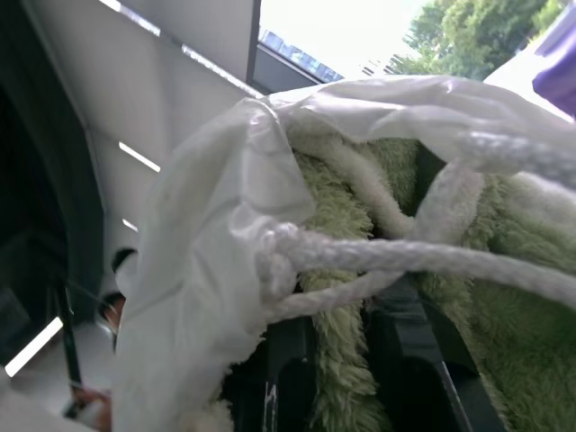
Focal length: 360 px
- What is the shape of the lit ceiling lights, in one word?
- Linear
- Camera-to-point at <483, 231> range?
- around 8.1 centimeters
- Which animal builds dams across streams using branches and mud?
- The beaver
- what depth is the spot @ <503, 297> at
- around 8.3 centimeters
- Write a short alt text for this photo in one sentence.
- A close view of a white plastic bag with a rope cord and fluffy green material inside, in a room with strip lights.
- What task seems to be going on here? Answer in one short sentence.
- The gripper seems to be reaching into a bag to handle the fuzzy item inside.
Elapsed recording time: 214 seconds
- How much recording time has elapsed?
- 214 seconds
